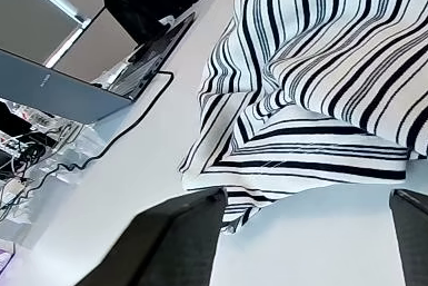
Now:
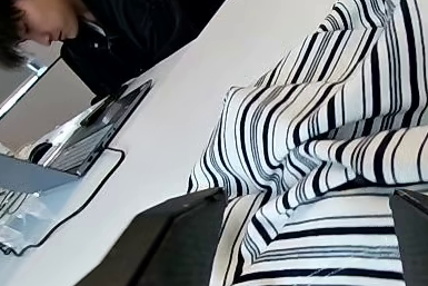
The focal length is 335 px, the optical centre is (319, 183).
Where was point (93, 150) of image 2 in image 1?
[143, 78]
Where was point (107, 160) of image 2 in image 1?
[157, 84]
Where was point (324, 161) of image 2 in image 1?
moved
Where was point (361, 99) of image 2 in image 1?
moved
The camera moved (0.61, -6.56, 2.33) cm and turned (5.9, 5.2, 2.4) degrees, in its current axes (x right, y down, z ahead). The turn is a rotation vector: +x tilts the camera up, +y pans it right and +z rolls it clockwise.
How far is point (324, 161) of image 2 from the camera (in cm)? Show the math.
Match in image 1: it moved, so can't triangulate
Depth by eye ~ 16.4 cm
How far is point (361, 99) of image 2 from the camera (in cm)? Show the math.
Match in image 1: it moved, so can't triangulate
Depth by eye ~ 17.2 cm
